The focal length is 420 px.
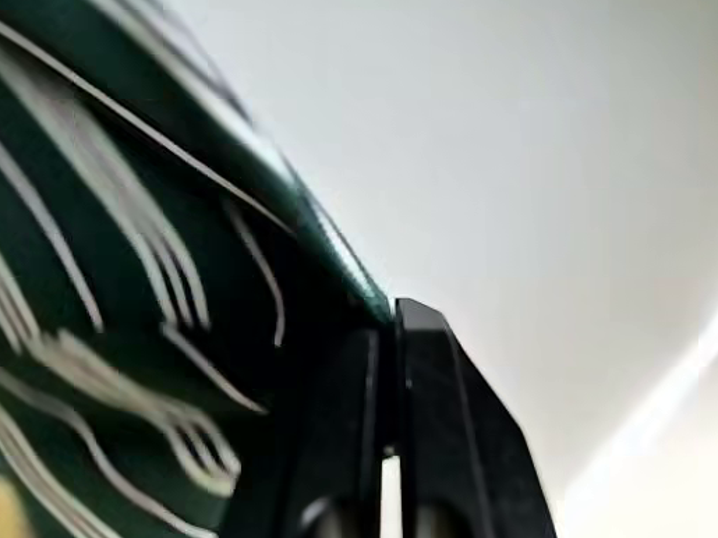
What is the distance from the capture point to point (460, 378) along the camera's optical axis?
6.7cm

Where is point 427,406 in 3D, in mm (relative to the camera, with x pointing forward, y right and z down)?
(62, 10, 20)

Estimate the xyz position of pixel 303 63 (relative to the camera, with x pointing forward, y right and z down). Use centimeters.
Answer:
(17.2, -2.3, -8.3)

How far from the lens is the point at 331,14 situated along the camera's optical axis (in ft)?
0.558

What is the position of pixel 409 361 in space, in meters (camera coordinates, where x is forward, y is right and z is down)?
(0.069, 0.008, 0.015)

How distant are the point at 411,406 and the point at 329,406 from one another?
1.2 cm

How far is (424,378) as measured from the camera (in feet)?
0.216

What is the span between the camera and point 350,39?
175 millimetres

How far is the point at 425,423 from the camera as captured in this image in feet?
0.197

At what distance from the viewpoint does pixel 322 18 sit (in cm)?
17.0

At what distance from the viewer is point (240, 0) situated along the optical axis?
16.1 cm

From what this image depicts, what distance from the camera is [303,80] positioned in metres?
0.174

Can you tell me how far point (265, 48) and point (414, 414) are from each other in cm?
15.8

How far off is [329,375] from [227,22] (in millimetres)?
153

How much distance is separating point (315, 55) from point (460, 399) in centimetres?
15.6

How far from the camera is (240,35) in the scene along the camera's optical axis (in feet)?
0.540
